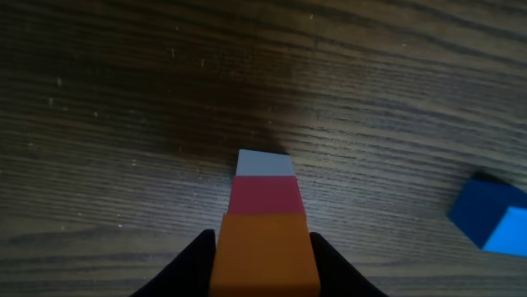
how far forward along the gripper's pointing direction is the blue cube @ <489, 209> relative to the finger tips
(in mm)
35 millimetres forward.
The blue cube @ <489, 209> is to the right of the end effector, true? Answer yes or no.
Yes.
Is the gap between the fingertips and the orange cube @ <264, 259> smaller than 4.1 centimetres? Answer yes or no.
Yes.
